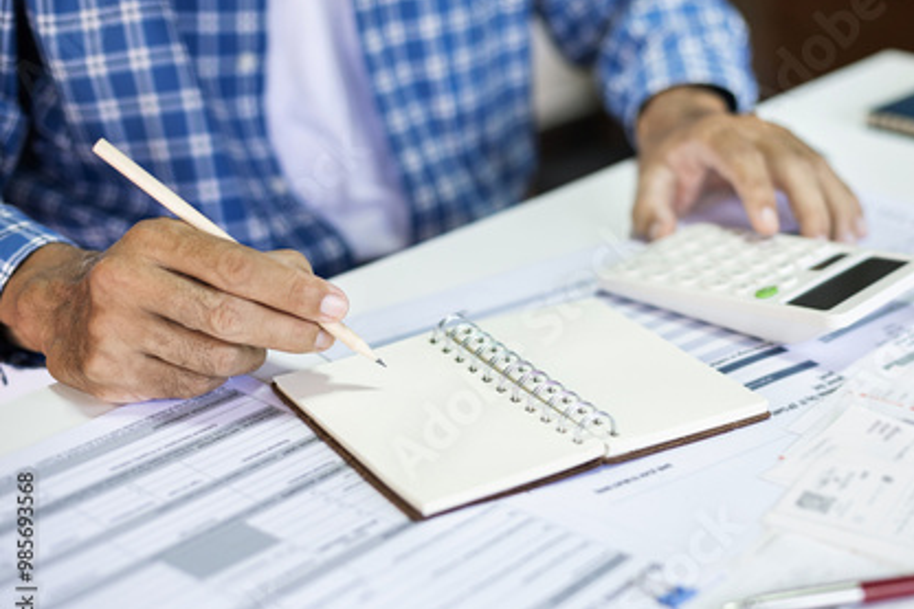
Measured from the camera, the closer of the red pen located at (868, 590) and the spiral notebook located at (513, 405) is the red pen.
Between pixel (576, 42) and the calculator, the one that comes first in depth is the calculator.
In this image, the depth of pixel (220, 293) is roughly 72.5 centimeters.
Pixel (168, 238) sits 72.7 centimeters from the camera.
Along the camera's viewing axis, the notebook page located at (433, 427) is 70.7 centimeters out.
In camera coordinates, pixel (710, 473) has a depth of 69.1 centimeters.
